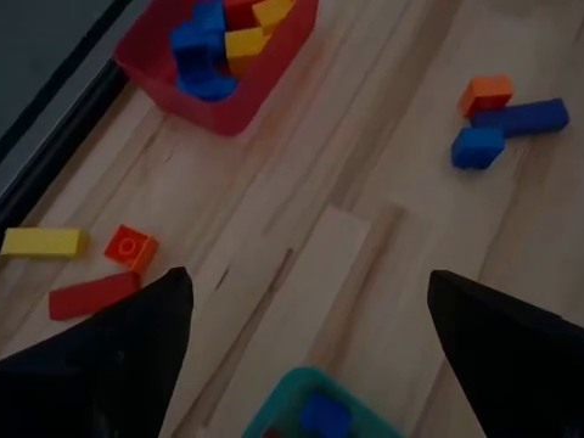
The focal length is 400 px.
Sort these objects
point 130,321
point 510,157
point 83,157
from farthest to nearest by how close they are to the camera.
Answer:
point 83,157, point 510,157, point 130,321

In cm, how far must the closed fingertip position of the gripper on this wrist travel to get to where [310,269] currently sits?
22.2

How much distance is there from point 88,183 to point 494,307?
38.4cm

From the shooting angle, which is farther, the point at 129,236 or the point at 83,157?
the point at 83,157

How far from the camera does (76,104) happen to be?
1.269 feet

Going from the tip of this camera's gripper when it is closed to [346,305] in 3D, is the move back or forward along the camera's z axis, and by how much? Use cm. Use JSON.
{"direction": "forward", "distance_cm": 20.8}

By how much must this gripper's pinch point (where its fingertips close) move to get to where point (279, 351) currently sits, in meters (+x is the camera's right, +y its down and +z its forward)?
(-0.018, 0.084, 0.201)

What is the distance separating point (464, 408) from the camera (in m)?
0.29

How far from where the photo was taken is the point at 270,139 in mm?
376

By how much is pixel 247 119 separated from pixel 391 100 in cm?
13.9

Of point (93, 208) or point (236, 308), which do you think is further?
point (93, 208)

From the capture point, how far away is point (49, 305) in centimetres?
32.3

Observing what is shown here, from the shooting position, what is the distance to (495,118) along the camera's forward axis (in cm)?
34.7

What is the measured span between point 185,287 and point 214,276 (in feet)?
0.80

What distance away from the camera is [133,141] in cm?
38.8

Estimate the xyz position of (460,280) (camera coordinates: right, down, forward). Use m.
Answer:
(0.042, 0.015, 0.098)

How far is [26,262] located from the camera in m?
0.35

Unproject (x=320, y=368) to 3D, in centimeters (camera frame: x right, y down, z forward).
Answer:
(2.2, 11.5, 30.4)

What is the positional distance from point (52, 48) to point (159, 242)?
1.71 meters

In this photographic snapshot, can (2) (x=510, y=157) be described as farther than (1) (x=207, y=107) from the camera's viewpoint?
Yes

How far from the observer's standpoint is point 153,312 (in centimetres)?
7.7

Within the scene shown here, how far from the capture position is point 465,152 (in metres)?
0.33

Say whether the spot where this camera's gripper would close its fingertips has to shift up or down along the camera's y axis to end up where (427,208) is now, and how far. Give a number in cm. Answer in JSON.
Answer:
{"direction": "up", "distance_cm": 2.9}

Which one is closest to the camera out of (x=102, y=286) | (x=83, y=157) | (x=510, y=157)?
(x=102, y=286)

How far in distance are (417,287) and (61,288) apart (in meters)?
0.30

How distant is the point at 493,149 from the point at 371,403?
0.22 metres

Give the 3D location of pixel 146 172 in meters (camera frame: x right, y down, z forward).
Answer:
(-0.140, -0.045, 0.375)
